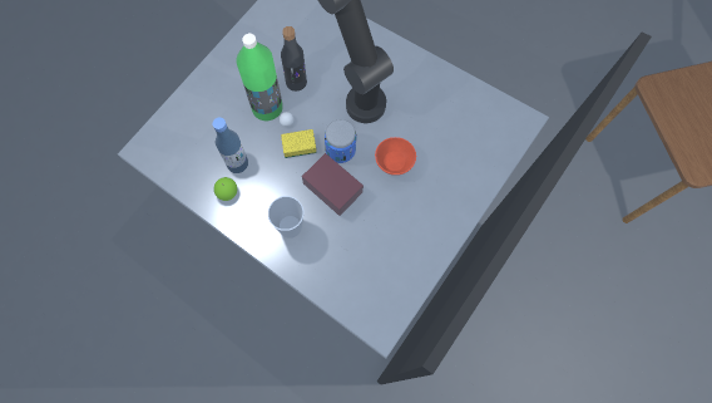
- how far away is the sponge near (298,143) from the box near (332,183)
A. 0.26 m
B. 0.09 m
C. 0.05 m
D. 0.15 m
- D.
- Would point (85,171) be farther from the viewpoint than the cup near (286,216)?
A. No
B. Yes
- B.
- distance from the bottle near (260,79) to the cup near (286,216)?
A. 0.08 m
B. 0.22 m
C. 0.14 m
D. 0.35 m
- D.
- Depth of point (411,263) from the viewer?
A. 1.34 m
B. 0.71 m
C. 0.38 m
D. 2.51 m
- A.
